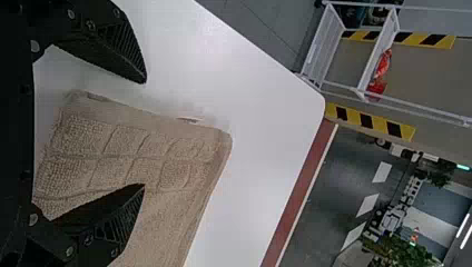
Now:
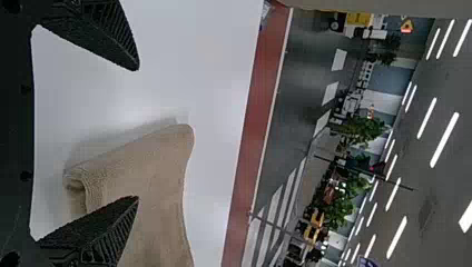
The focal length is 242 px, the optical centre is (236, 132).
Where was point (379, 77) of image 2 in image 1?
[427, 197]
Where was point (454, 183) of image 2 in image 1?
out of view
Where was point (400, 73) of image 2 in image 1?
[454, 200]
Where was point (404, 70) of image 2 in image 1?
[460, 198]
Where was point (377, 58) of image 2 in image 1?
[427, 176]
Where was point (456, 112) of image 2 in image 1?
out of view
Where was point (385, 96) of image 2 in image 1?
[435, 221]
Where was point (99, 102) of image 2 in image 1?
out of view
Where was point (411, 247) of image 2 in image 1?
out of view
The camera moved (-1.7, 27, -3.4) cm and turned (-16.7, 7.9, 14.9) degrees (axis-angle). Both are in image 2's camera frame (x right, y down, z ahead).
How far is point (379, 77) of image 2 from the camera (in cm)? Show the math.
In image 1: (427, 197)
Lens distortion: small
Corrected for the turn = (427, 197) rotated by (16.7, -7.9, -14.9) degrees = (378, 81)
Shift in y = 81 - 77 = 4 px, too small to triangulate
Depth by eye ≈ 1226.9 cm
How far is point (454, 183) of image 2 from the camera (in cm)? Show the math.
In image 1: out of view, so can't triangulate
Depth by eye ≈ 403.3 cm
